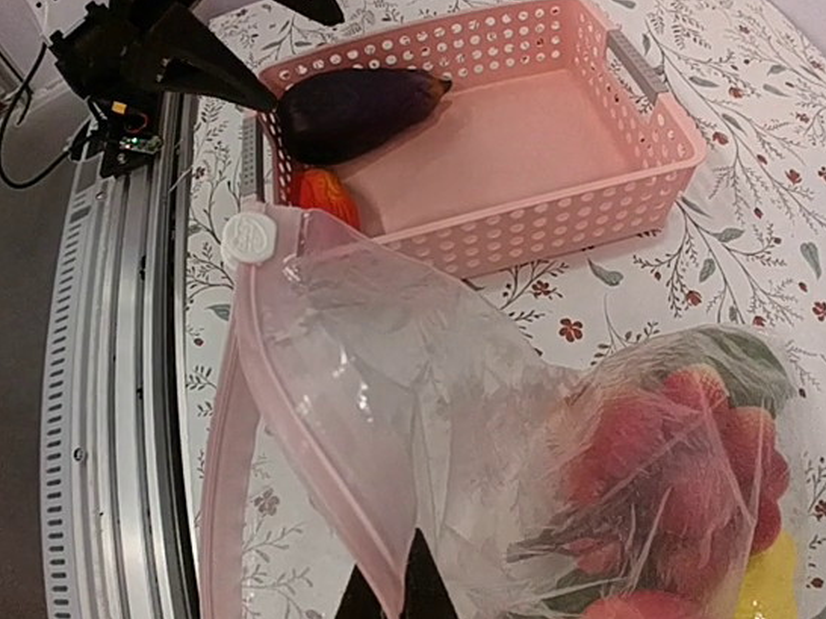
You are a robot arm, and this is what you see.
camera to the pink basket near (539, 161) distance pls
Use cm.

38.9

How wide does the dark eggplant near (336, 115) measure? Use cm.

6.4

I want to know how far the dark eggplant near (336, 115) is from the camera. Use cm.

37.8

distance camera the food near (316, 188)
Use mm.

362

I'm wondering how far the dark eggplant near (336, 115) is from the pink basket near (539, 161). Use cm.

16.2

